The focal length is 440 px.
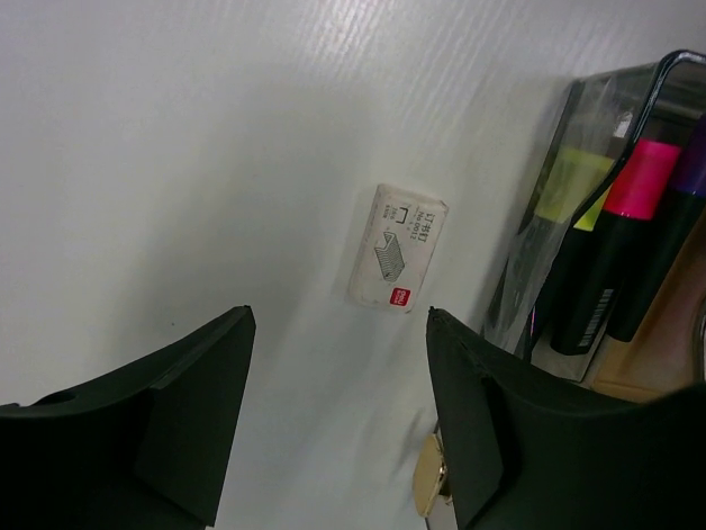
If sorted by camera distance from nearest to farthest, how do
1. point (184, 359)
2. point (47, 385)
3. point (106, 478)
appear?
point (106, 478) → point (184, 359) → point (47, 385)

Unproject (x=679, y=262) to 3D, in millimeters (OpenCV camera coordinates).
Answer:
(164, -1, 218)

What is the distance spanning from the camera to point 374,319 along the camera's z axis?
0.224 m

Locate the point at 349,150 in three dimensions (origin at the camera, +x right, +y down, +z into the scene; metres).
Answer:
(-0.002, -0.051, 0.194)

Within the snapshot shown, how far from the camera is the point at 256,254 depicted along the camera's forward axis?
0.208 metres

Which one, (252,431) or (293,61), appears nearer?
(293,61)

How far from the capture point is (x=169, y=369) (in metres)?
0.091

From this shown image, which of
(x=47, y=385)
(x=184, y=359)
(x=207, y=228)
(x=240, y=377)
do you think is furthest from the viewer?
(x=47, y=385)

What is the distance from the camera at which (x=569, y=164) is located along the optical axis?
0.183m

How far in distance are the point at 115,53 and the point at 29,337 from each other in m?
0.141

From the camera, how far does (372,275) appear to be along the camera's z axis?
199mm

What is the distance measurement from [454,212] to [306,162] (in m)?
0.073

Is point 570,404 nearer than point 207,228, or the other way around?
point 570,404

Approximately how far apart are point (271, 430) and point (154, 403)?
17.7cm

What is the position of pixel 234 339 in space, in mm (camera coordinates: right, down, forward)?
(-35, 22, 131)

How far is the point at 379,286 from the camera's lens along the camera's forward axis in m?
0.201

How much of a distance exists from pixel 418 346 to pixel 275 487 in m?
0.123

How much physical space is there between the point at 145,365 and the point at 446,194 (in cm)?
15.1

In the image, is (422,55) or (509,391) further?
(422,55)

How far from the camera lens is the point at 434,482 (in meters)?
0.213

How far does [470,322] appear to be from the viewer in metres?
0.229

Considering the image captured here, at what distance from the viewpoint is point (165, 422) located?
3.34 inches
